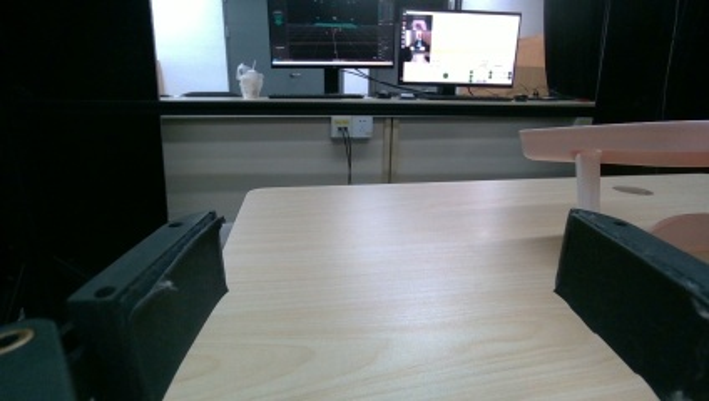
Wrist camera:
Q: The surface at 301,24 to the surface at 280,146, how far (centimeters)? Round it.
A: 45 cm.
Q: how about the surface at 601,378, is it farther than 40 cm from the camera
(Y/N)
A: N.
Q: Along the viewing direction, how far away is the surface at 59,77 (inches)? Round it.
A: 39 in.
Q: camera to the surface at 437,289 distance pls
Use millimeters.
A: 304 mm.
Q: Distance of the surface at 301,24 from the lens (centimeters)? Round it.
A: 125 cm.
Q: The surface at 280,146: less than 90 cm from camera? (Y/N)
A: N.
